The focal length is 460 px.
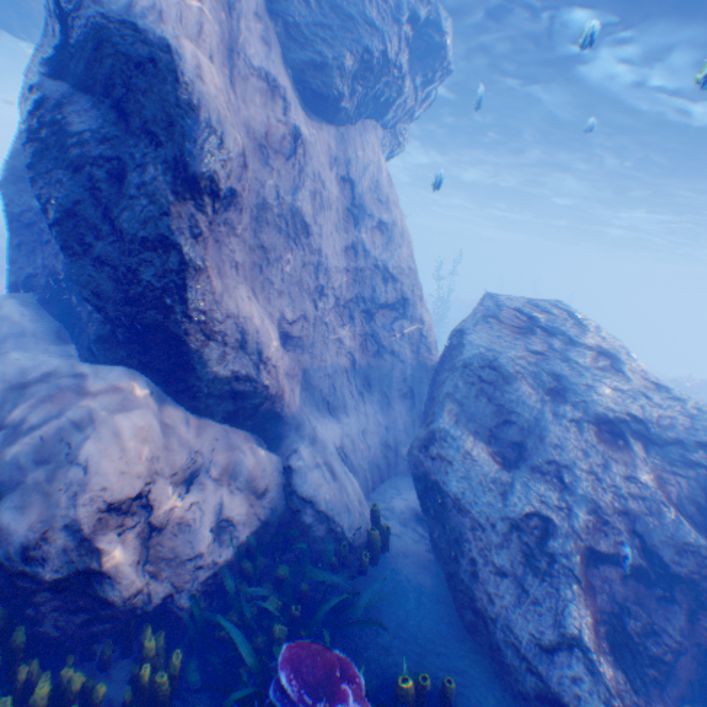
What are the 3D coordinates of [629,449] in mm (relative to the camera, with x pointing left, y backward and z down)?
(-4482, -7718, 1524)

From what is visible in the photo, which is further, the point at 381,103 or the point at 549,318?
the point at 381,103

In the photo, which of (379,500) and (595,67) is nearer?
(379,500)

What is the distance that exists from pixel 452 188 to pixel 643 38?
2579 cm

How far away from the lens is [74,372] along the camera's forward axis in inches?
216

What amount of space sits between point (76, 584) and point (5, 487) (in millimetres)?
1157

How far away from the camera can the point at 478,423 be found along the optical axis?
25.4 ft

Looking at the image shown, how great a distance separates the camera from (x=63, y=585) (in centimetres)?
454

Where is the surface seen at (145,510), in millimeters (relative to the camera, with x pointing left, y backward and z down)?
(2277, -5224, 1694)

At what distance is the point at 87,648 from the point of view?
5.20 m

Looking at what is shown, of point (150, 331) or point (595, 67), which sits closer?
point (150, 331)

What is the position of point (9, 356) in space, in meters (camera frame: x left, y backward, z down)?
(4.05, -5.46, 0.01)

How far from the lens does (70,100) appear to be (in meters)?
5.48

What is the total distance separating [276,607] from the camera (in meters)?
5.77

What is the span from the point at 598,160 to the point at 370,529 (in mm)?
22110

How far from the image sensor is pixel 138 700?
16.5 ft

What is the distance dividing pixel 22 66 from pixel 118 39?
38.4 metres

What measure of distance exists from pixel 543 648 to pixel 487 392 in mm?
3649

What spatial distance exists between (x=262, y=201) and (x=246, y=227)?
24.6 inches

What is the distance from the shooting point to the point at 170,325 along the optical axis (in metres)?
5.63

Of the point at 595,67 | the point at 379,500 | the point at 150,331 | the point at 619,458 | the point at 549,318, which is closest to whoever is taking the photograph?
the point at 150,331

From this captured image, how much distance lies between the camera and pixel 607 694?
17.7 ft

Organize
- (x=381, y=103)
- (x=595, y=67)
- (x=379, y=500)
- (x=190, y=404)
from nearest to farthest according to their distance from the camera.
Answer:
(x=190, y=404)
(x=379, y=500)
(x=381, y=103)
(x=595, y=67)
